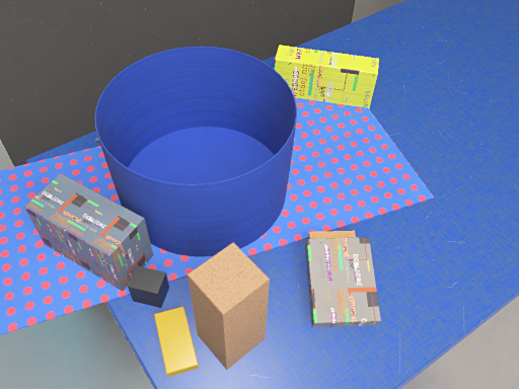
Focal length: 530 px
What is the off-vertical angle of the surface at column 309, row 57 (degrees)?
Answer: 90°.
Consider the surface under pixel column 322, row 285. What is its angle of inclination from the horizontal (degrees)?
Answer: 12°.
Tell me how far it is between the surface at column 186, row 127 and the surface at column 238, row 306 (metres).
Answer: 0.360 meters.
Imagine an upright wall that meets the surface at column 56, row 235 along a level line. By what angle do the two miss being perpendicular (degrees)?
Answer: 90°.
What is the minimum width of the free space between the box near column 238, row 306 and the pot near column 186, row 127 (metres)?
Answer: 0.065 meters.
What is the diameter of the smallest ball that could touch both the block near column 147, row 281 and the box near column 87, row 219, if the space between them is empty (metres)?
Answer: 0.009 meters.
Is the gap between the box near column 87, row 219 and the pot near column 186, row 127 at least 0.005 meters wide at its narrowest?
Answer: Yes.
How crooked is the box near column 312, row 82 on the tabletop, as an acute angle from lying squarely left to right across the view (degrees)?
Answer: 11°.
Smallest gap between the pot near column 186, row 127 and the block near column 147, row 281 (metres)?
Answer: 0.043 meters.
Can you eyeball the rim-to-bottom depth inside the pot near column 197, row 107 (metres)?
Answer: 0.133 meters.
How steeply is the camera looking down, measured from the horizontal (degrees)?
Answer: 52°.
